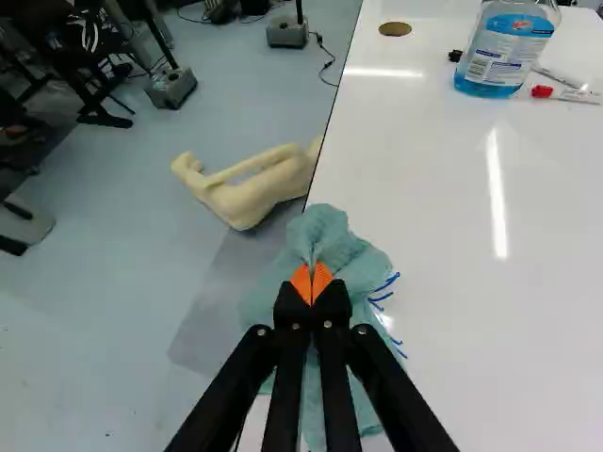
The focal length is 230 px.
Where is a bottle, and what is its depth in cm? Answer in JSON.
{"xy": [507, 47], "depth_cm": 32.1}
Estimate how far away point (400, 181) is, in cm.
31.4
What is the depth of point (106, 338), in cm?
100.8
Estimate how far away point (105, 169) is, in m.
1.539
